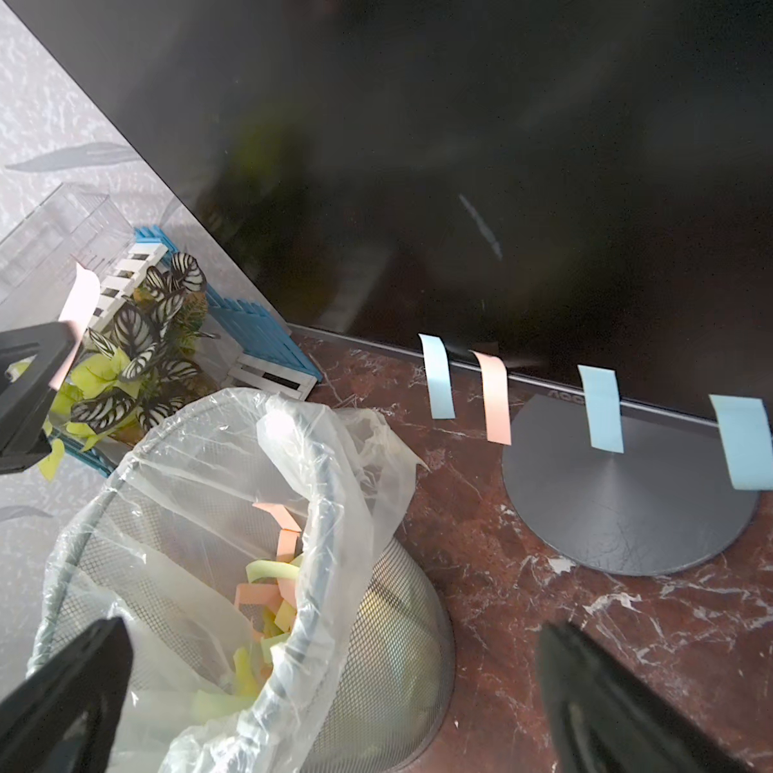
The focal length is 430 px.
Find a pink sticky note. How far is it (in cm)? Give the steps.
Pixel: (491, 366)
Opposite edges: (488, 355), (503, 444)
Size in pixels = √((503 − 488)² + (444 − 355)²) = 90 px
True size ≈ 6.4 cm
Depth = focal length × true size / size in pixels = 430 × 6.4 / 90 = 30.6 cm
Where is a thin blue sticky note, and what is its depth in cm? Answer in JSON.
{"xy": [740, 411], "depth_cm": 21.4}
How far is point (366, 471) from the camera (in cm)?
29.1
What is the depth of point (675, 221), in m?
0.158
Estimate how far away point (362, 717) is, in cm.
28.3
